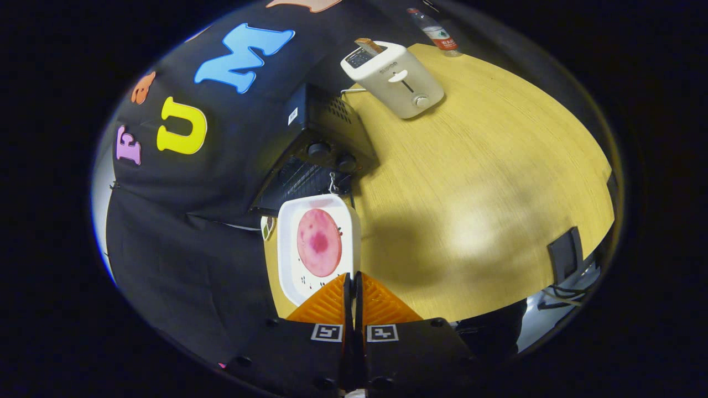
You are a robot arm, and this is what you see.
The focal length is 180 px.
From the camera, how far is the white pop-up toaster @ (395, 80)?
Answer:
Roughly 22.2 centimeters.
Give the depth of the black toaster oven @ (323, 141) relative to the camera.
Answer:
Roughly 26.3 centimeters.
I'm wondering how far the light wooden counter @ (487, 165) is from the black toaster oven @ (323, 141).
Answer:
Roughly 26.8 centimeters.
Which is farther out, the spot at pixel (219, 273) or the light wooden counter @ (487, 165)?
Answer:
The spot at pixel (219, 273).
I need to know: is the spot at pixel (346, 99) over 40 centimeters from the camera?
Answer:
Yes.
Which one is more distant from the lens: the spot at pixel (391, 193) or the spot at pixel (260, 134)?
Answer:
The spot at pixel (260, 134).
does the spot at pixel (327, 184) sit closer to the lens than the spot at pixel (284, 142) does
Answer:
No.
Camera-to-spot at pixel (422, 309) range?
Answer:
Roughly 22.3 centimeters.
